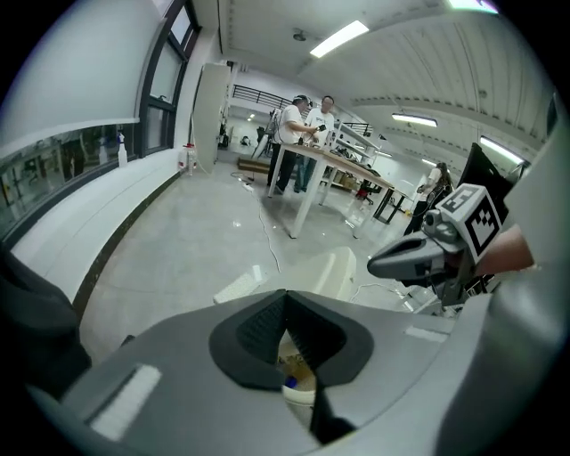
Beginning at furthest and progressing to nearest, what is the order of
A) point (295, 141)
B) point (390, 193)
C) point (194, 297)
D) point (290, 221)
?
point (390, 193) → point (295, 141) → point (290, 221) → point (194, 297)

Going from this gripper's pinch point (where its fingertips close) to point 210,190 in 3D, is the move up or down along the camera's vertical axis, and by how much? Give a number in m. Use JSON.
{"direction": "up", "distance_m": 0.516}

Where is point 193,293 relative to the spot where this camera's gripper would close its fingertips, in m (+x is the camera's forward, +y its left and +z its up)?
(0.459, 0.470, -0.295)

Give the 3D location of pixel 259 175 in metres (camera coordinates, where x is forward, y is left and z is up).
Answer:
(2.912, 0.556, 1.144)

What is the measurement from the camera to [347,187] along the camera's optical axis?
4316mm

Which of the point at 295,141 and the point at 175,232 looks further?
the point at 295,141

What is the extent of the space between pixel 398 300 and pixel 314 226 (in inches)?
44.13

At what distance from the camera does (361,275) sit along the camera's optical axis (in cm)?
103.2

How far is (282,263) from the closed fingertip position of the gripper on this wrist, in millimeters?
850

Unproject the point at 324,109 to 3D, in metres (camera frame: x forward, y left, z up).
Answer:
(1.785, -0.675, 1.949)

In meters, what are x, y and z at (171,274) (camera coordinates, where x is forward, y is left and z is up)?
(0.597, 0.629, -0.276)

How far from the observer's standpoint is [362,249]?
1406 mm

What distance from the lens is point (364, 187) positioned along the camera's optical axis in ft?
13.280

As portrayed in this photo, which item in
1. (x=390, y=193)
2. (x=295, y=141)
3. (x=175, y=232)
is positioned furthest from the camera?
(x=390, y=193)

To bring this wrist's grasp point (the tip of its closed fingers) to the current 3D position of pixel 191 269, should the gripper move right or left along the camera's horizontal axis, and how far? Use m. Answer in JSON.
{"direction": "left", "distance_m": 0.545}

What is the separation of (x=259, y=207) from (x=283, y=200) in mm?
504

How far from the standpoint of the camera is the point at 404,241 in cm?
16.3

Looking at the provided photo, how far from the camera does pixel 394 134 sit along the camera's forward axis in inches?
142.20

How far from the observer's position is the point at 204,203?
1.302m

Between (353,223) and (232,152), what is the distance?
343.0cm

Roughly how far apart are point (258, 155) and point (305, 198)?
143.5cm

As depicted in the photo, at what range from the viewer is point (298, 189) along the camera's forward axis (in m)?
2.540

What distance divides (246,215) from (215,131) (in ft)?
5.578

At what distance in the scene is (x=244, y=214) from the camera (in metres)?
1.344

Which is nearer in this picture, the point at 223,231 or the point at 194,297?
the point at 194,297

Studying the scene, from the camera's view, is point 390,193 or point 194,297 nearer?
point 194,297

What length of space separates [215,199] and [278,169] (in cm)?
89.2
